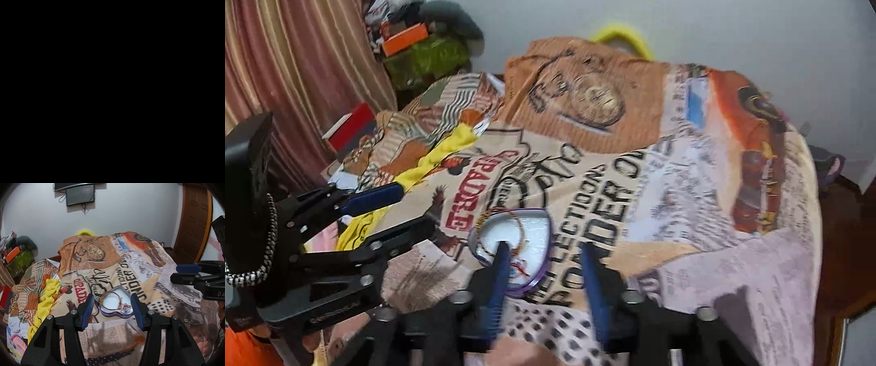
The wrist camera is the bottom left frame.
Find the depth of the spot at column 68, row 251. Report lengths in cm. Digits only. 46.5
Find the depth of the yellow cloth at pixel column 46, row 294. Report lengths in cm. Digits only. 31.7
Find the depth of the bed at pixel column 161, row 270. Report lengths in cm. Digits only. 35.8
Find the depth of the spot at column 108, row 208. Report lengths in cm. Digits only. 101.5
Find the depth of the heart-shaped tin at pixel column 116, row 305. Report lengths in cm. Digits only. 23.5
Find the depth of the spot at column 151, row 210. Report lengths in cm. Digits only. 113.1
